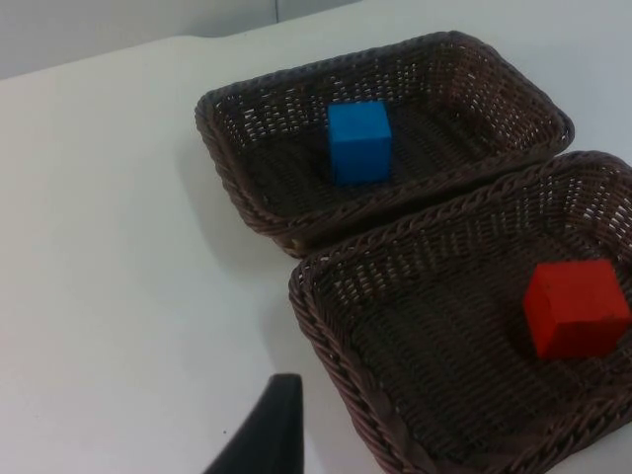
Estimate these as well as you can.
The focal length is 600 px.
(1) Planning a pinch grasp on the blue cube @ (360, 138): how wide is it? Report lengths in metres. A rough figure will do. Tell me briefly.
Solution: The blue cube @ (360, 138) measures 0.05 metres across.
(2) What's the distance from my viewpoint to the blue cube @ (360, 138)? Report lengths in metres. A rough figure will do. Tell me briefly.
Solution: From where the picture was taken, the blue cube @ (360, 138) is about 0.50 metres away.
